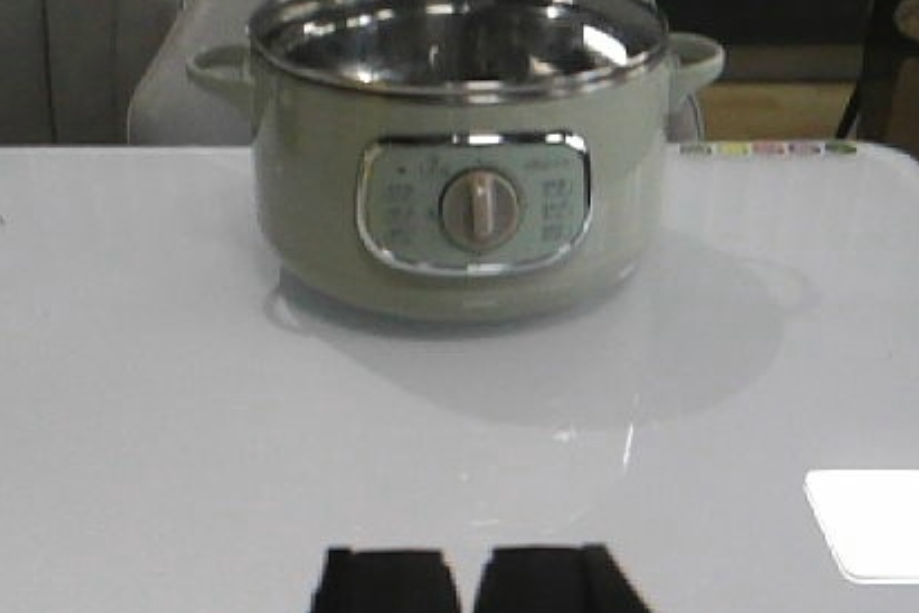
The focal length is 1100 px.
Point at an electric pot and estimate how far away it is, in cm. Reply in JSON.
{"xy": [459, 112], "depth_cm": 53.4}
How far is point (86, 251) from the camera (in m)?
0.70
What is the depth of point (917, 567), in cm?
44.9
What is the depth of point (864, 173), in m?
0.81
